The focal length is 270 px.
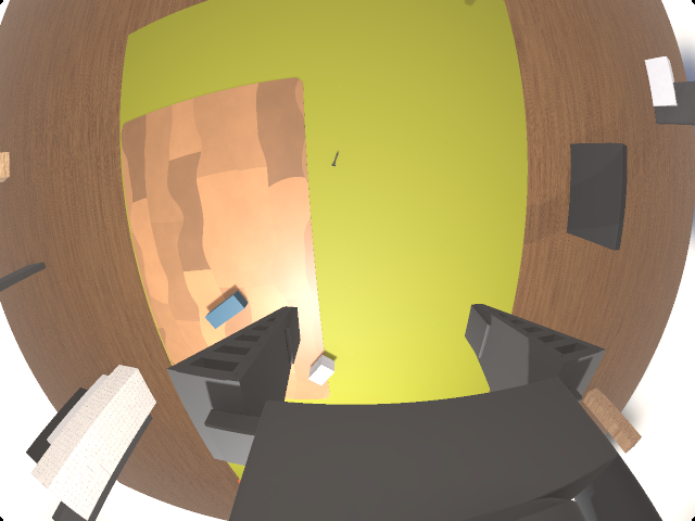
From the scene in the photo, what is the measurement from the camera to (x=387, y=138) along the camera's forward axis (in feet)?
1.181

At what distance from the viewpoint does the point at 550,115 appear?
3.370ft

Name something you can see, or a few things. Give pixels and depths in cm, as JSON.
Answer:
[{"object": "block", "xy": [226, 309], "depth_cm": 41.3}]

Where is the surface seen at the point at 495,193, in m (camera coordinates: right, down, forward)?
(0.244, -0.110, 0.387)

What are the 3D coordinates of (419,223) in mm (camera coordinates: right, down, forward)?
(111, -58, 400)

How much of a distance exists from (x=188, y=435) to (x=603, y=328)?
146.21 inches

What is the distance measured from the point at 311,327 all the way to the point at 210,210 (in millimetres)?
258

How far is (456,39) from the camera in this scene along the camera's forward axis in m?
0.305

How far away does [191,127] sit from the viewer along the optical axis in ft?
1.114

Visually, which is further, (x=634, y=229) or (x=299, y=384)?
(x=634, y=229)

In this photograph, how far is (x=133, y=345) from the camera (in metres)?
1.404

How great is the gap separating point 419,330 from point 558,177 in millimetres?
1392

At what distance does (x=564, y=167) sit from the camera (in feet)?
3.663

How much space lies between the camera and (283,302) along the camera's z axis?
43.4 centimetres

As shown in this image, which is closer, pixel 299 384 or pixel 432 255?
pixel 432 255

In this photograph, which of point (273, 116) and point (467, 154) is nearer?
point (273, 116)

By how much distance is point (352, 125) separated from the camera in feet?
1.158

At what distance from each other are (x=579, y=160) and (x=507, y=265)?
130.1cm
